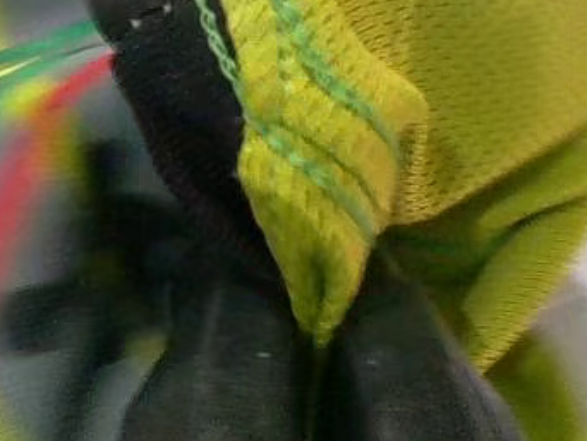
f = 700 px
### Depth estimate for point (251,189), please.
2.6 in.

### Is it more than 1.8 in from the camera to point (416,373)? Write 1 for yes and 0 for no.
1

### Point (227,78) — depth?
2.7 in.

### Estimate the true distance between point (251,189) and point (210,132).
0.3 in.

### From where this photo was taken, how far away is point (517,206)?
4.1 in.

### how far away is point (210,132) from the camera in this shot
2.8 in.

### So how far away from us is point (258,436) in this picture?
2.3 in.

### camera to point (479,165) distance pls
3.7 in.

